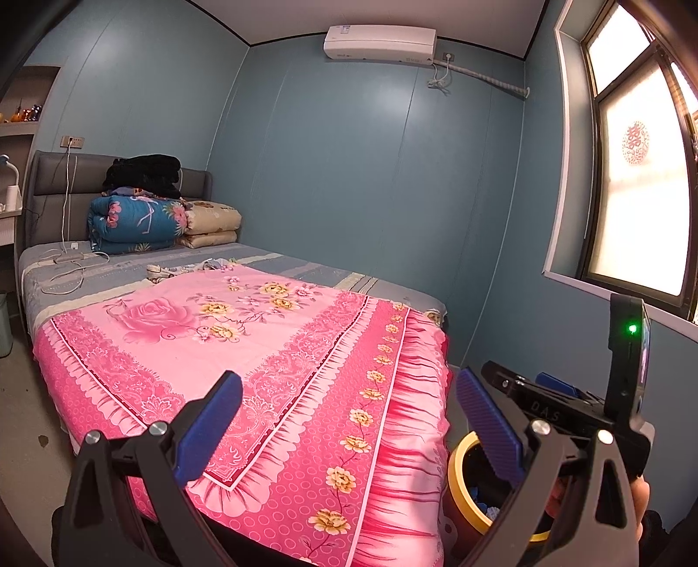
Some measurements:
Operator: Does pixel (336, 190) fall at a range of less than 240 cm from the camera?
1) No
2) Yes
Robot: 2
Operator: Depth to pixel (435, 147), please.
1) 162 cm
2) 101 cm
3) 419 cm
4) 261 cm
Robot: 1
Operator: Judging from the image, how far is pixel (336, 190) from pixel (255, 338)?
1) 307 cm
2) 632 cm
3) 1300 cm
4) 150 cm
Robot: 4
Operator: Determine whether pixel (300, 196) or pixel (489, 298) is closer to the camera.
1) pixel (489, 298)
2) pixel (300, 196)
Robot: 1
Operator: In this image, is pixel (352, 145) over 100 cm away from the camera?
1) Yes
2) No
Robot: 1
